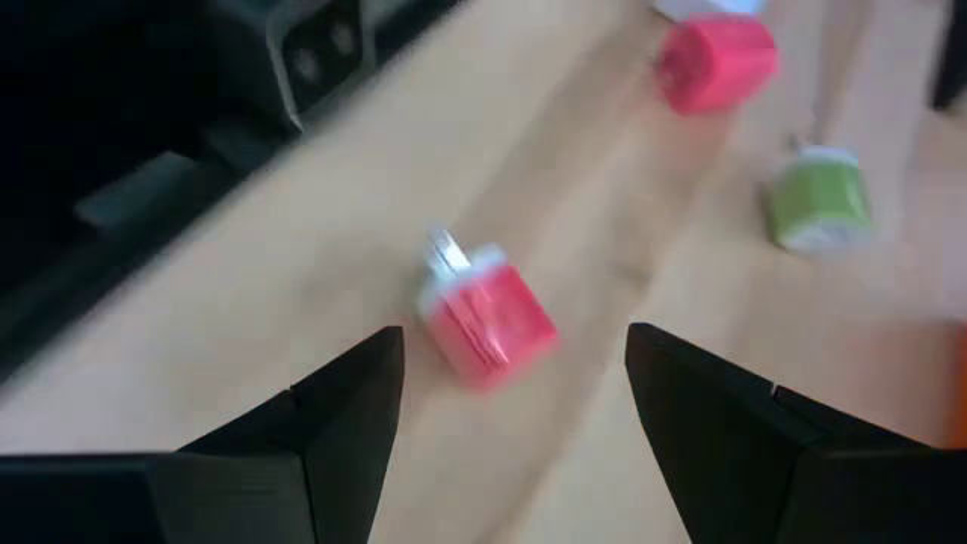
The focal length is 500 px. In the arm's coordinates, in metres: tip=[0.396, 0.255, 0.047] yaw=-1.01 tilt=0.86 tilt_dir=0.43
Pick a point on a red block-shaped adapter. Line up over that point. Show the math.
Red block-shaped adapter: pixel (487, 319)
Going straight down, the gripper lands at: (485, 406)
Gap right in the image ≈ -0.005 m
Gap up in the image ≈ 0.018 m
Image right, in the arm's axes = (cos(yaw), sin(yaw)) = (cos(-1.01), sin(-1.01)) = (0.532, -0.847)
Image up, in the arm's axes = (-sin(yaw), cos(yaw)) = (0.847, 0.532)
Move = gap right * image right + gap up * image up = -0.005 * (0.532, -0.847) + 0.018 * (0.847, 0.532) = (0.013, 0.014) m
New position = tip + move = (0.396, 0.255) + (0.013, 0.014) = (0.409, 0.269) m
Distance to move = sqrt(0.013^2 + 0.014^2) = 0.019 m
Lined up before moving (within 0.02 m)? 0.019 < 0.02, so yes
